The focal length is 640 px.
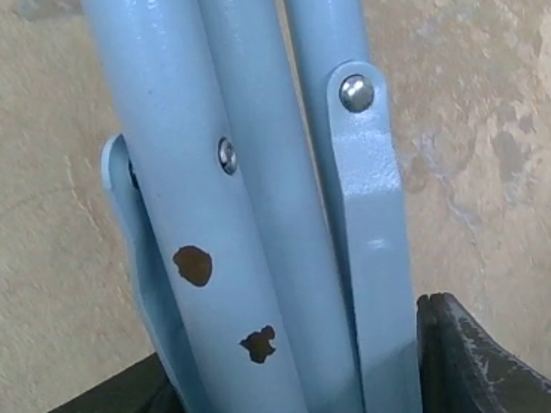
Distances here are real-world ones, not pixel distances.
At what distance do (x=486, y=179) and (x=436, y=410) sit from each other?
5.64 inches

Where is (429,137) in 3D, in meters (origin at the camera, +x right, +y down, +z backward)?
(0.058, -0.026, -0.236)

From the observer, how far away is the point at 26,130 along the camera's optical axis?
20.2cm

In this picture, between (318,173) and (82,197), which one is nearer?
(318,173)

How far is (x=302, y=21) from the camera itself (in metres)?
0.100

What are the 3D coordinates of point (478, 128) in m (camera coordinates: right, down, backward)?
(0.080, -0.030, -0.243)

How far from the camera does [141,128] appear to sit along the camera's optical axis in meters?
0.084

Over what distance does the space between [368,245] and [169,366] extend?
3.5 centimetres

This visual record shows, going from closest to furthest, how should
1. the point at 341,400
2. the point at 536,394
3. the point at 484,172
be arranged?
1. the point at 536,394
2. the point at 341,400
3. the point at 484,172

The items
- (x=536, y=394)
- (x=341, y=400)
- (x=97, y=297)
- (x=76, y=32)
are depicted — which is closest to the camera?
(x=536, y=394)

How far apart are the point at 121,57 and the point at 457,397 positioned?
0.218 feet

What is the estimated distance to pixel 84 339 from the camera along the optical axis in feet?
0.609

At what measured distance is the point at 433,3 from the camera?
259 millimetres

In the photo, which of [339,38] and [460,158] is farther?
[460,158]

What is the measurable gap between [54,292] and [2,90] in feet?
0.211

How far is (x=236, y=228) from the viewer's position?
8.8cm

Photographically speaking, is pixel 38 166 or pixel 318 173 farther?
pixel 38 166

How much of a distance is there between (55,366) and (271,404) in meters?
0.106

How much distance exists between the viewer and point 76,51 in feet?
0.703

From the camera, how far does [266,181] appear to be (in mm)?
95

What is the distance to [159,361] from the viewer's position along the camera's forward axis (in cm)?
10.4

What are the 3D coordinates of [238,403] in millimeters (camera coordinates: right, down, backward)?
(-5, 28, -93)

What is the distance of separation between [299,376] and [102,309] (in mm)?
103
